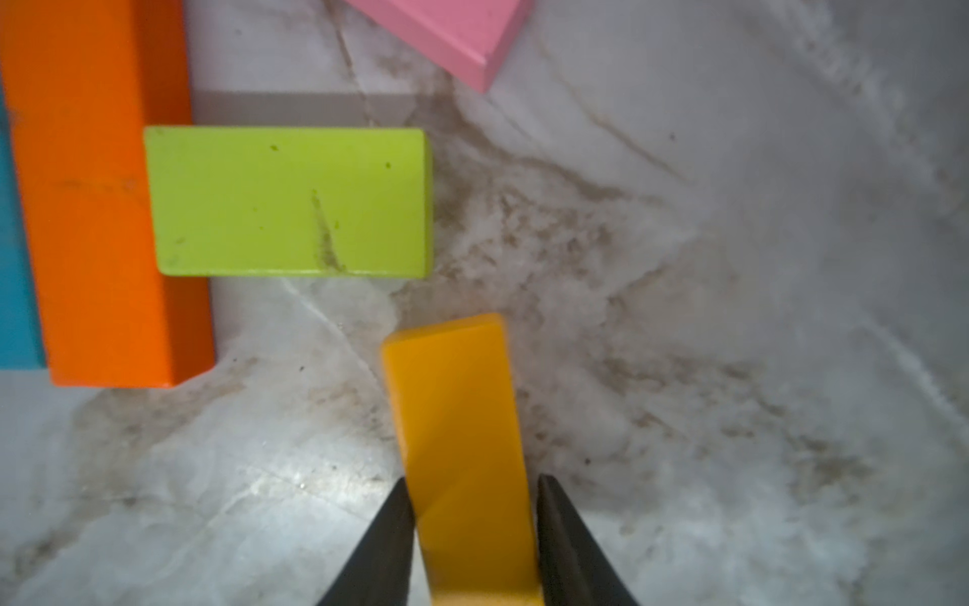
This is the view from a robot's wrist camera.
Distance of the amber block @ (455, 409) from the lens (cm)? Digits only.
7.9
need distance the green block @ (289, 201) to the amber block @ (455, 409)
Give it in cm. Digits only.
5.7
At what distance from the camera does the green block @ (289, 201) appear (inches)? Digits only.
2.9
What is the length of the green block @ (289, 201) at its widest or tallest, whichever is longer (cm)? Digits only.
6.1
